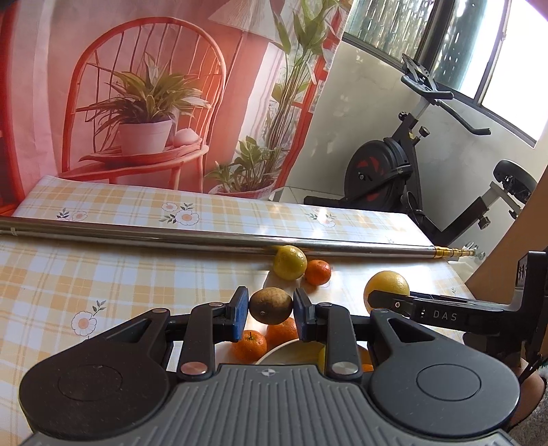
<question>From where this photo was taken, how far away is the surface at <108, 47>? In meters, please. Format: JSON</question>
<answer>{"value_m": 0.32}</answer>
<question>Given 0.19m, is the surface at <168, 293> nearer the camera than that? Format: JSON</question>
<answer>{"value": false}</answer>
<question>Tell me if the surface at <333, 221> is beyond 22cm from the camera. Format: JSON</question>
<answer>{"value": true}</answer>
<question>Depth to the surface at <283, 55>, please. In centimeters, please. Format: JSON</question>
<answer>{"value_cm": 65}</answer>
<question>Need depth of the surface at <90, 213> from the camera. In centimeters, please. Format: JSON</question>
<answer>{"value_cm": 33}</answer>
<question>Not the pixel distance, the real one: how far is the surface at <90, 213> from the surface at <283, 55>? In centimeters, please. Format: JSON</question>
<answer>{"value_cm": 69}</answer>
